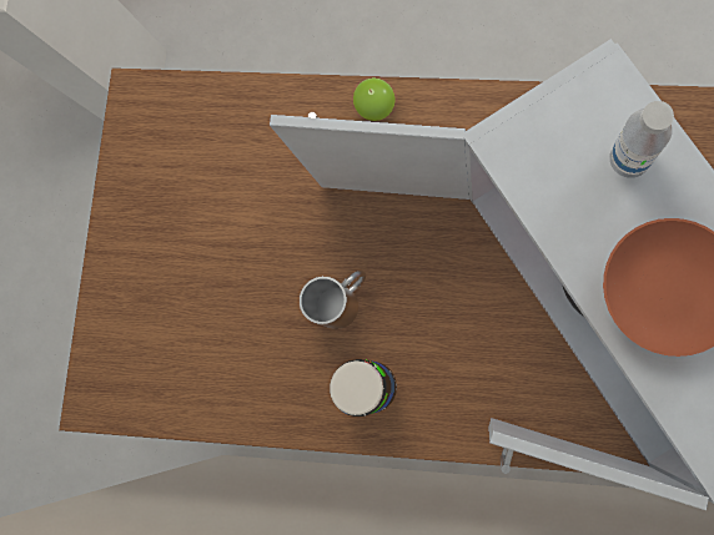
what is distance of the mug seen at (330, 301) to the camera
1.2 m
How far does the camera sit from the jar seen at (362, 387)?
1.0 m
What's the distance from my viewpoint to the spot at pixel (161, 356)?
1.2 m
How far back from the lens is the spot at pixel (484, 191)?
1.1 m
